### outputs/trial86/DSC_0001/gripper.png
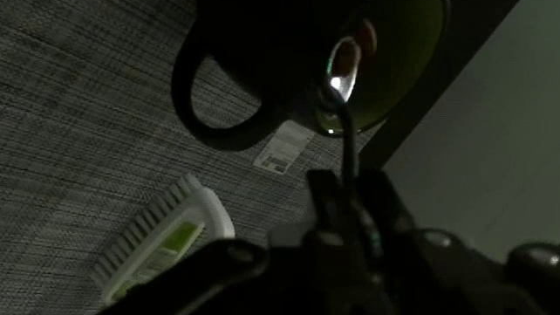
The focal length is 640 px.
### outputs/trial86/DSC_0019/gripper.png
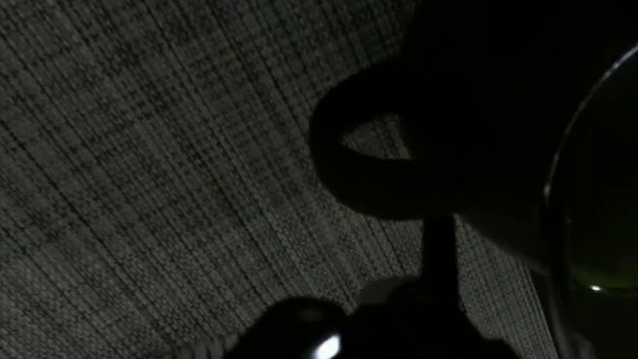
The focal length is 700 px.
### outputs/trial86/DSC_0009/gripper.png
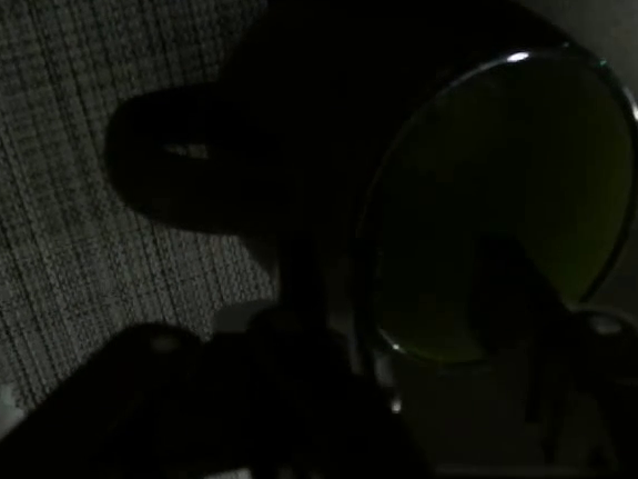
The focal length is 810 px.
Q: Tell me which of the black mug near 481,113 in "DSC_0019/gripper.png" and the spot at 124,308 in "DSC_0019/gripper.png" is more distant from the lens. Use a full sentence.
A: When the black mug near 481,113 in "DSC_0019/gripper.png" and the spot at 124,308 in "DSC_0019/gripper.png" are compared by camera distance, the farther is the spot at 124,308 in "DSC_0019/gripper.png".
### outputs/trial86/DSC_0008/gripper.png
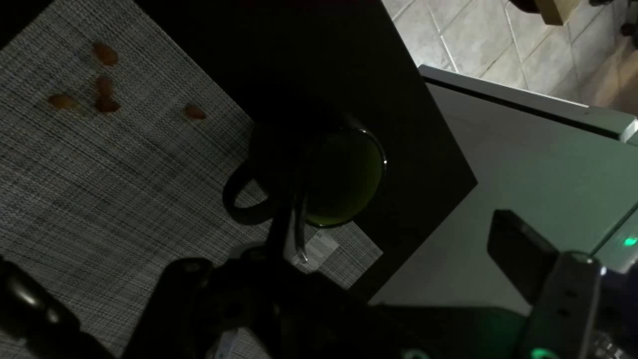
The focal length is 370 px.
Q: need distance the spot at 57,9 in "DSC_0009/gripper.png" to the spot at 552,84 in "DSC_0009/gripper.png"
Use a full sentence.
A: distance from the spot at 57,9 in "DSC_0009/gripper.png" to the spot at 552,84 in "DSC_0009/gripper.png" is roughly 144 mm
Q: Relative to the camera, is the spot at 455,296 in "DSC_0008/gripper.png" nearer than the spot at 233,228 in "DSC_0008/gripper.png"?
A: No.
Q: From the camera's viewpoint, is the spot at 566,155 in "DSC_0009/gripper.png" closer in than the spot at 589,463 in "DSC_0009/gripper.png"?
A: No.
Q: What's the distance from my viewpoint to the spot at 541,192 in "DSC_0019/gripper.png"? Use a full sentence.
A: The distance from the camera to the spot at 541,192 in "DSC_0019/gripper.png" is 173 mm.
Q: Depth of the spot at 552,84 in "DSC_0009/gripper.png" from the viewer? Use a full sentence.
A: Relative to the camera, the spot at 552,84 in "DSC_0009/gripper.png" sits at a depth of 194 mm.
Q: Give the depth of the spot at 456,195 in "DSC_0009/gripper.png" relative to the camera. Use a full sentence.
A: The spot at 456,195 in "DSC_0009/gripper.png" appears at a camera distance of 199 mm.
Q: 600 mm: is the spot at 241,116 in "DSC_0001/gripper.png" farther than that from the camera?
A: No.
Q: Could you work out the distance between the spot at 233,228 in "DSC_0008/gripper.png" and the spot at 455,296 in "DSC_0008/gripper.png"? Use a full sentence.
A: distance from the spot at 233,228 in "DSC_0008/gripper.png" to the spot at 455,296 in "DSC_0008/gripper.png" is roughly 396 mm
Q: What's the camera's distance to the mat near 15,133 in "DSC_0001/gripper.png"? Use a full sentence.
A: The mat near 15,133 in "DSC_0001/gripper.png" has a depth from the camera of 323 mm.
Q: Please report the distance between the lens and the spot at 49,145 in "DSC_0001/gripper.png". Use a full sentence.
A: The camera sees the spot at 49,145 in "DSC_0001/gripper.png" at a depth of 342 mm.
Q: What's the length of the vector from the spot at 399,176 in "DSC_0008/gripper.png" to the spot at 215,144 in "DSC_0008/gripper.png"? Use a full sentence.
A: The spot at 399,176 in "DSC_0008/gripper.png" and the spot at 215,144 in "DSC_0008/gripper.png" sit about 238 mm from each other.
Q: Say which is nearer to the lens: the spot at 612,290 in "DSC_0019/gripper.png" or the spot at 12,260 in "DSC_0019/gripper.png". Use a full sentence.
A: Depth-wise, of the spot at 612,290 in "DSC_0019/gripper.png" and the spot at 12,260 in "DSC_0019/gripper.png", the nearer is the spot at 612,290 in "DSC_0019/gripper.png".
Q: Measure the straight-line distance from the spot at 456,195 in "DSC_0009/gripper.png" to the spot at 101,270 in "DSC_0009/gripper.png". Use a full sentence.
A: A string stretched from the spot at 456,195 in "DSC_0009/gripper.png" to the spot at 101,270 in "DSC_0009/gripper.png" would measure 137 mm.
